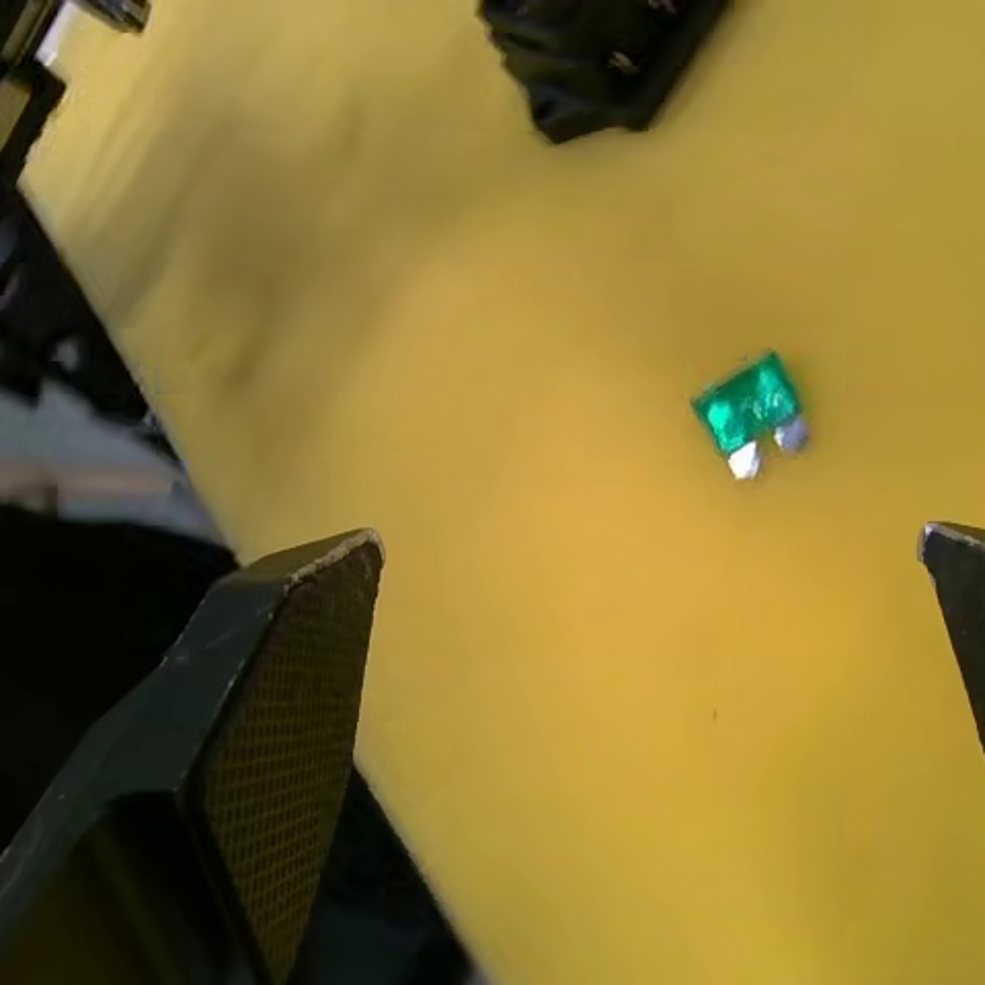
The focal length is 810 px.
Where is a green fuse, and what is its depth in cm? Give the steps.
Position in the image: (758, 401)
Endpoints: (716, 442), (796, 392)
Size in the image = √((796 - 716)² + (442 - 392)²) = 94 px
Physical size ≈ 1.6 cm
Distance = focal length · physical size / size in the image = 810 · 1.6 / 94 = 13.8 cm
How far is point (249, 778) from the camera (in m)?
0.06
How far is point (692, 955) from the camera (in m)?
0.13
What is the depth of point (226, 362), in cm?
25.9
